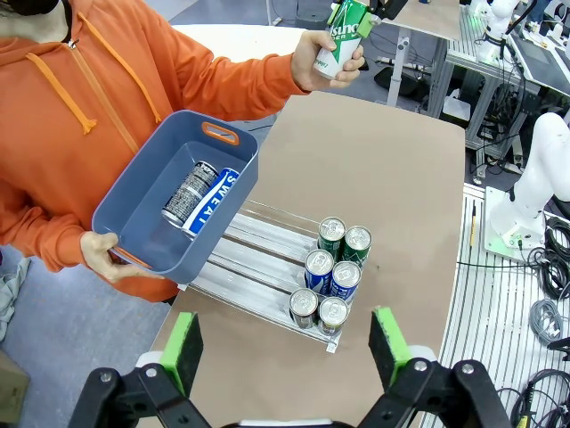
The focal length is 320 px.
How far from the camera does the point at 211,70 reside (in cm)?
60.8

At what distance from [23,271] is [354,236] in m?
2.315

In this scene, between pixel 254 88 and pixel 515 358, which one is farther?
pixel 515 358

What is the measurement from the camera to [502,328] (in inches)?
27.89

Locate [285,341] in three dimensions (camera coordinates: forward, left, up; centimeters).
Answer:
(63.5, 0.2, -26.1)

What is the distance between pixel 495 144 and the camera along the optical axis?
1823 mm

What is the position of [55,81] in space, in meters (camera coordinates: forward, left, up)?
(0.369, 0.355, 0.206)

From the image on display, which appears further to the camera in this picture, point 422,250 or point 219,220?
point 422,250

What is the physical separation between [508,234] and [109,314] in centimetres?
192.1

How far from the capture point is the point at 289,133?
3.110 ft

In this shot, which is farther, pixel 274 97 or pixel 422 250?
pixel 422 250

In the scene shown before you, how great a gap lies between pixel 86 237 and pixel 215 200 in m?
0.226

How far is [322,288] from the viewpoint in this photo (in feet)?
2.001

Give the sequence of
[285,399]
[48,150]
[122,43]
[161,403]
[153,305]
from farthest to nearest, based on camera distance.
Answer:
[153,305], [285,399], [122,43], [48,150], [161,403]

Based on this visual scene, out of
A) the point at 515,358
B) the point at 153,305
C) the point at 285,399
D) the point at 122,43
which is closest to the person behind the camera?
the point at 122,43

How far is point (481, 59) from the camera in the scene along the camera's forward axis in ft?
4.430

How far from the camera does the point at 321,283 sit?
58.8cm

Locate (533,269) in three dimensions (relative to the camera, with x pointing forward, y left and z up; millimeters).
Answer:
(781, -776, -169)

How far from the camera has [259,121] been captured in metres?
2.323

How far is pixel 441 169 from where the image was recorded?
0.840m

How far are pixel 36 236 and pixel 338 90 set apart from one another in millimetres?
2436

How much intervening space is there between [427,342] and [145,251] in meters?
0.597

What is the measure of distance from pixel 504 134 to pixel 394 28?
6.974ft
